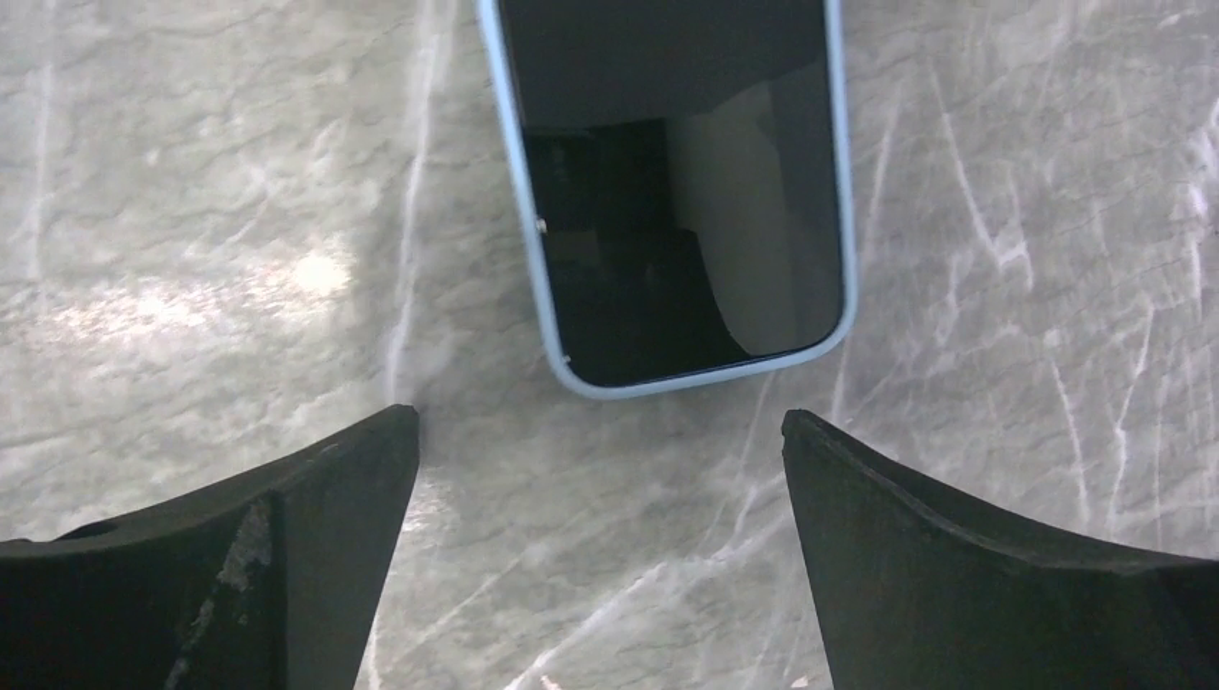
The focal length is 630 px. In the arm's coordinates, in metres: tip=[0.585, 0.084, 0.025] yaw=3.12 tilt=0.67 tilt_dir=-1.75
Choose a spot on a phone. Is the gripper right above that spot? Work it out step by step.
Phone: at (670, 99)
Spot straight below the gripper: (593, 406)
Gap right in the picture: about 0.017 m
Gap up in the picture: about 0.072 m
Picture right, in the arm's axes = (cos(yaw), sin(yaw)) = (cos(3.12), sin(3.12)) = (-1.000, 0.022)
Picture up, in the arm's axes = (-sin(yaw), cos(yaw)) = (-0.022, -1.000)
Move = gap right * picture right + gap up * picture up = 0.017 * (-1.000, 0.022) + 0.072 * (-0.022, -1.000) = (-0.019, -0.072) m
Target = tip + move = (0.585, 0.084) + (-0.019, -0.072) = (0.566, 0.012) m
Length of the move = sqrt((-0.019)^2 + (-0.072)^2) = 0.074 m
Lined up (within 0.02 m)? 0.074 >= 0.02, so no
